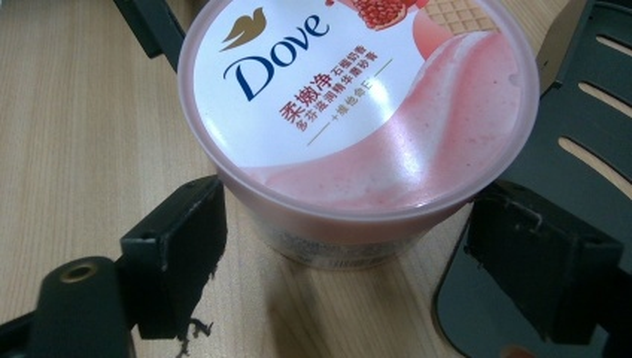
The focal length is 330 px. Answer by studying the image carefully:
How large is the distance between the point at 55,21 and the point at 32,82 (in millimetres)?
48

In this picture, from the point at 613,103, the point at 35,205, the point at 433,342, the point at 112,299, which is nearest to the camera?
the point at 112,299

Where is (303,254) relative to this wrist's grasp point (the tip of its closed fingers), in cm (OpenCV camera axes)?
(-1.3, 2.0, 0.2)

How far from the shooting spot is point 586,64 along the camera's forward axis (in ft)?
0.58

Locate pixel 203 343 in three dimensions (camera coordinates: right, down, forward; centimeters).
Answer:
(-4.2, 6.2, 12.1)

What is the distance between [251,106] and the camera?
7.3 centimetres

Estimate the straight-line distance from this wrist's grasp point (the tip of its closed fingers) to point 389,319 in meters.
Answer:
0.05

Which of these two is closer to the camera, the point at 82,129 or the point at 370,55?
the point at 370,55

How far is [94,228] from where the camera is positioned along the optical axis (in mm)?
140

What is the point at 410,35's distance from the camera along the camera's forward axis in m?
0.08

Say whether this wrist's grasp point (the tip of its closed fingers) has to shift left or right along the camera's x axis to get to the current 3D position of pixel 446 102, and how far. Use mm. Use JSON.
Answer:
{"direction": "right", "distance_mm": 20}

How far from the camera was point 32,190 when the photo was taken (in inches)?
5.84

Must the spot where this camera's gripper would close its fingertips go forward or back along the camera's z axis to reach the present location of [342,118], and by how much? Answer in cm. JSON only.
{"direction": "back", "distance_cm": 4.1}

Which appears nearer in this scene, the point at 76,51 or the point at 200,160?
the point at 200,160

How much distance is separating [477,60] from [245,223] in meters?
0.11

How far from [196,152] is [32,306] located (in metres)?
0.09

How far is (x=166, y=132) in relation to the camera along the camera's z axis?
0.529 ft

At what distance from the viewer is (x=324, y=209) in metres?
0.07

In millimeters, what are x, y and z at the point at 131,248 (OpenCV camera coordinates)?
(-35, 13, 61)

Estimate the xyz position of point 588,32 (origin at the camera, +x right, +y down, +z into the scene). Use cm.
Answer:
(15.8, -8.5, 18.7)

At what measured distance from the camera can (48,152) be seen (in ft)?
0.51

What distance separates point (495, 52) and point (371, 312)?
0.321ft

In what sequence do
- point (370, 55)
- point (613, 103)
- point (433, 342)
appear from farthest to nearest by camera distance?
1. point (613, 103)
2. point (433, 342)
3. point (370, 55)

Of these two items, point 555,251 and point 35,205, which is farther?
point 35,205

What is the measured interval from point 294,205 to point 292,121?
0.02 metres

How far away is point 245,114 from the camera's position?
0.07m

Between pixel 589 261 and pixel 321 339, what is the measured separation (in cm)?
9.0
